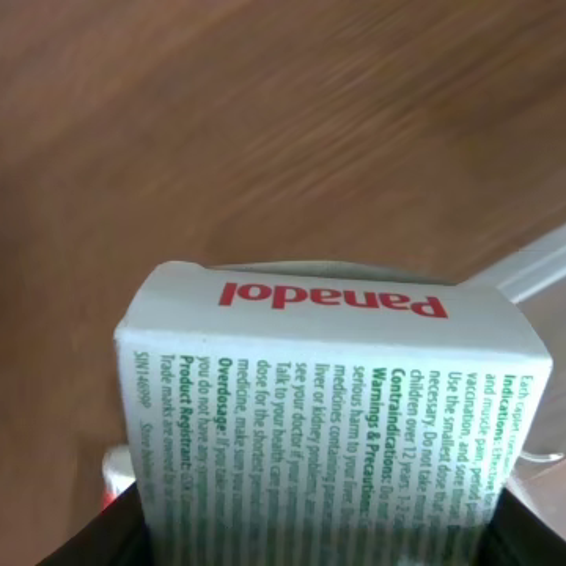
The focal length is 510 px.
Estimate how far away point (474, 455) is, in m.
0.066
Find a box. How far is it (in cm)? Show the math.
Pixel: (329, 395)
Opposite edges: (126, 413), (533, 413)
Span in the image = 533 - 126 = 407 px
Actual span: about 5.1 cm
Distance from the camera = focal length * actual span / span in the image = 510 * 5.1 / 407 = 6.4 cm
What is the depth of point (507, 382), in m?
0.063
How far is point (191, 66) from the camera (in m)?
0.269
